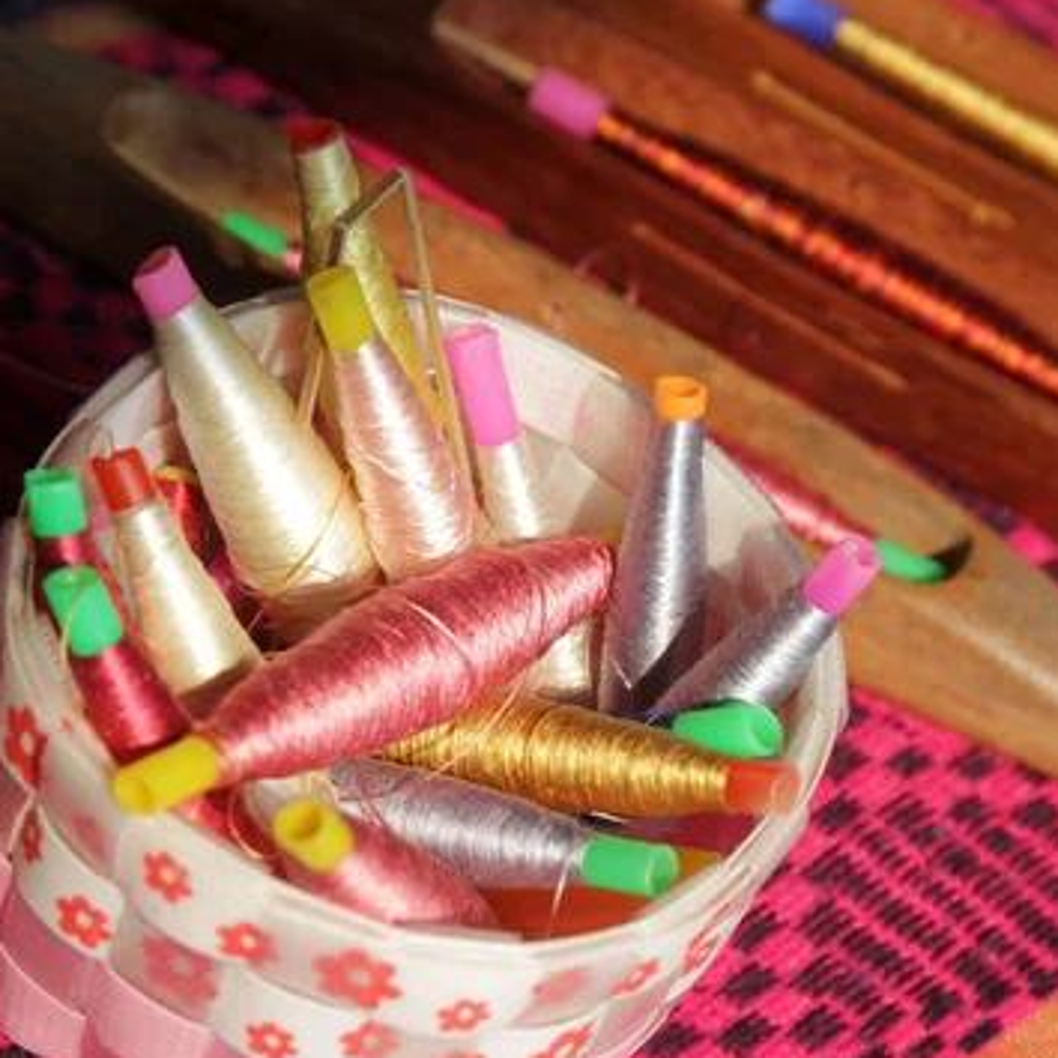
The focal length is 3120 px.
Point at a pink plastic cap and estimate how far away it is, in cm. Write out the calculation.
Position in the image: (482, 384)
Endpoints: (467, 324), (500, 443)
Apparent size = sqrt((500 - 467)^2 + (443 - 324)^2) = 123 px
True size ≈ 1.5 cm
Depth = focal length * true size / apparent size = 3120 * 1.5 / 123 = 38.0 cm
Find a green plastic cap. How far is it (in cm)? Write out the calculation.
Position in the image: (733, 730)
Endpoints: (673, 724), (784, 736)
Apparent size = sqrt((784 - 673)^2 + (736 - 724)^2) = 112 px
True size ≈ 1.3 cm
Depth = focal length * true size / apparent size = 3120 * 1.3 / 112 = 36.2 cm
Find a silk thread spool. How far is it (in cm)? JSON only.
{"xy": [826, 246], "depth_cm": 49.0}
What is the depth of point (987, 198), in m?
0.52
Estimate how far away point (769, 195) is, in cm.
49.4
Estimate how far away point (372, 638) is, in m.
0.36
